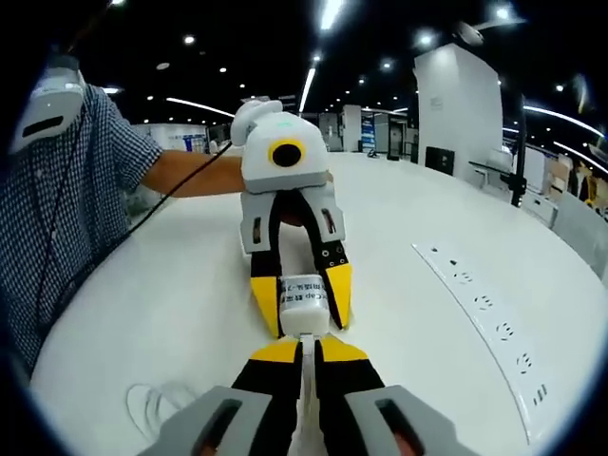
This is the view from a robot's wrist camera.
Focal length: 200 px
depth of the spot at (191,270):
9 inches
the spot at (264,354) to the spot at (390,138) straight line:
265 inches
the spot at (436,203) depth estimate:
16 inches
the spot at (436,222) camera distance:
12 inches
the spot at (264,354) depth:
3 inches
distance from camera to the spot at (400,144):
210 inches
range to the spot at (390,138):
210 inches
depth at the spot at (171,333):
5 inches
